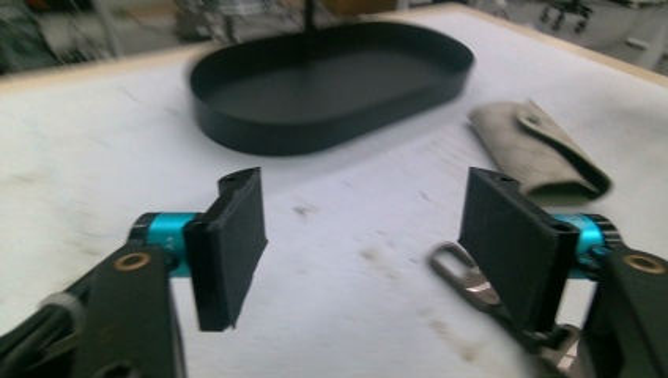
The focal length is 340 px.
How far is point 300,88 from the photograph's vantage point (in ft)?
1.09

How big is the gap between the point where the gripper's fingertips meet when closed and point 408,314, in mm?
85

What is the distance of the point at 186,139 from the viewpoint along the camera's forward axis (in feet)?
0.85

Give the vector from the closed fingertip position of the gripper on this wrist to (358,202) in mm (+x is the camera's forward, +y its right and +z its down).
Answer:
(113, 6, 1)

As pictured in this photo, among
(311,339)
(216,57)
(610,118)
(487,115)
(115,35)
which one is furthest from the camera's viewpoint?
(115,35)

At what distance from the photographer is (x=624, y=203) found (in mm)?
248

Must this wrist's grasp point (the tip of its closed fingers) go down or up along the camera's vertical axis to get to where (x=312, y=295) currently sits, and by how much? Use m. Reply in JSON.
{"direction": "down", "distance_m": 0.047}

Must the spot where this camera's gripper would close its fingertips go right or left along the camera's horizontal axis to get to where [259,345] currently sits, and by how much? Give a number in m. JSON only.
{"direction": "left", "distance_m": 0.044}

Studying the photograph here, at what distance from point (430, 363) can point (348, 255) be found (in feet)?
0.22

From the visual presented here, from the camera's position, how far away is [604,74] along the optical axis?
1.411 ft

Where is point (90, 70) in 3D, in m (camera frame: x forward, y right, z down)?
(0.326, -0.235, -0.115)

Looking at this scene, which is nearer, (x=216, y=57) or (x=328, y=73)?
(x=216, y=57)

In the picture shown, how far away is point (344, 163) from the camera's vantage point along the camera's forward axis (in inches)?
10.02

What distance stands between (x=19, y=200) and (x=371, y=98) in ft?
0.90

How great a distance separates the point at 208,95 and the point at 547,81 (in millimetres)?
377

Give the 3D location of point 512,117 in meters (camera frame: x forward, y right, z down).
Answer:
(0.272, 0.143, -0.058)

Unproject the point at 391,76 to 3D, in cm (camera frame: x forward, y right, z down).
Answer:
(37.1, 6.2, -12.3)

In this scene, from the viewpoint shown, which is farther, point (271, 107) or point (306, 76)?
point (306, 76)

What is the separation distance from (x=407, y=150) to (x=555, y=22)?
3580 millimetres

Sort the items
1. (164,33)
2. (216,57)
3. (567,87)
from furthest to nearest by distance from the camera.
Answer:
(164,33)
(567,87)
(216,57)

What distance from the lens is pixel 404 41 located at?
16.44 inches

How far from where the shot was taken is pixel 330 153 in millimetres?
261

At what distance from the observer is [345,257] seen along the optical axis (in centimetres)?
19.4

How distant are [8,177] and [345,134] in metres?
0.22

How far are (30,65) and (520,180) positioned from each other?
162.9 centimetres

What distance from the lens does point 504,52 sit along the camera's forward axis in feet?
1.50

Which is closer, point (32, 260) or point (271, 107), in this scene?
point (32, 260)
